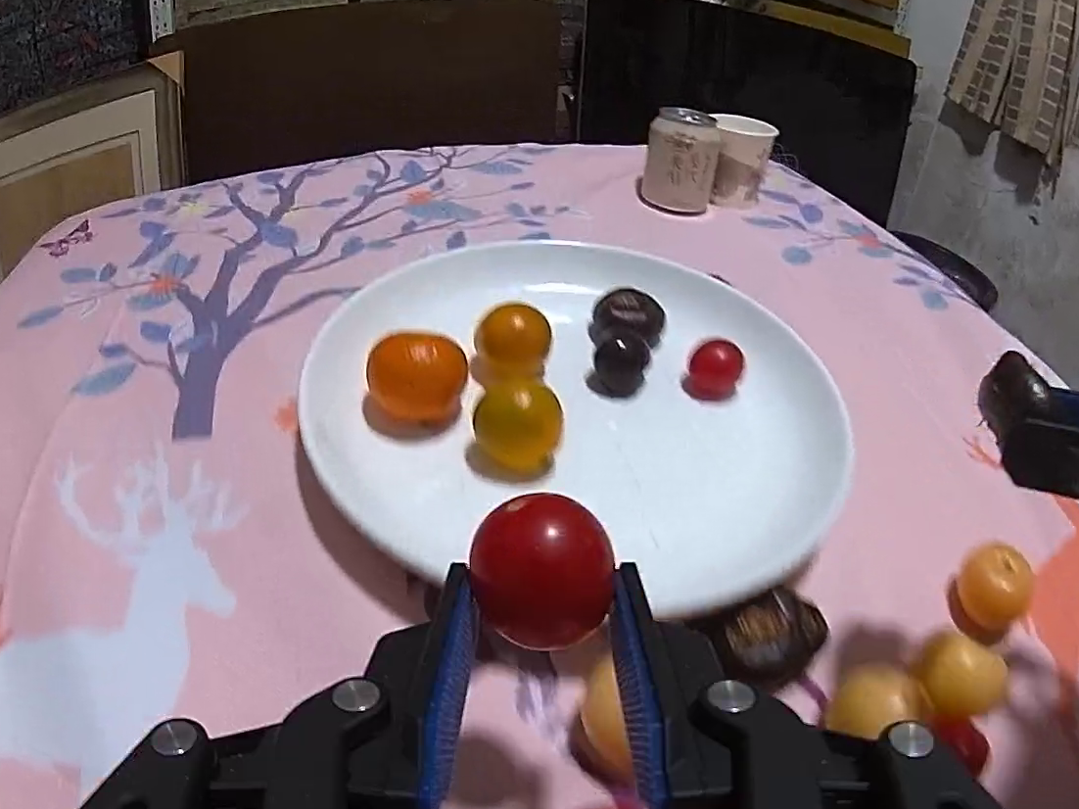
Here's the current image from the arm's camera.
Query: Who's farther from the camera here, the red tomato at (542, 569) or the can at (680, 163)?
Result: the can
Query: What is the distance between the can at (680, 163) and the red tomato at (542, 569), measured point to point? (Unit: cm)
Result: 47.6 centimetres
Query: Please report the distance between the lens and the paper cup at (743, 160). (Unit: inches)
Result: 19.9 inches
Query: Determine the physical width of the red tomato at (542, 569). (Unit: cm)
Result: 2.8 centimetres
